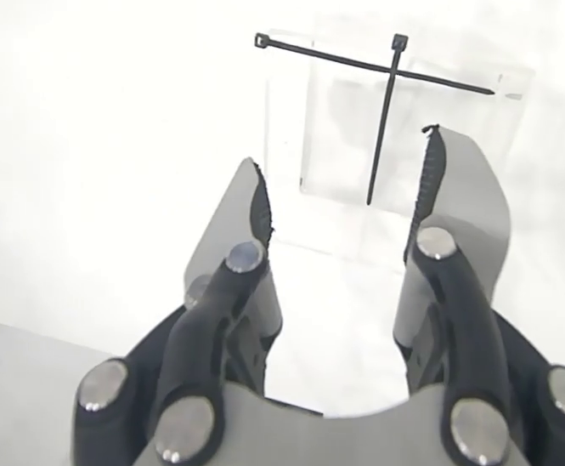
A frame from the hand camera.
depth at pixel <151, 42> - 20 cm.
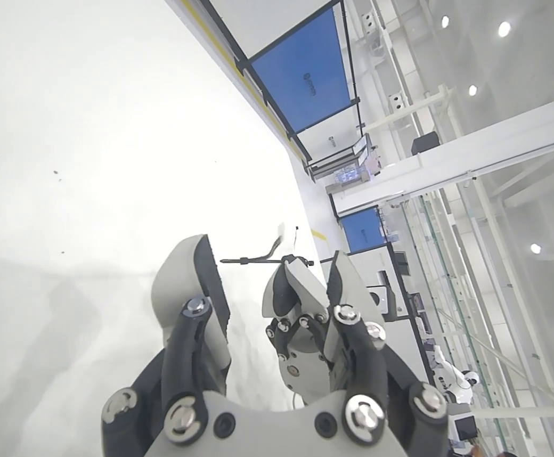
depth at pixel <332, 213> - 369 cm.
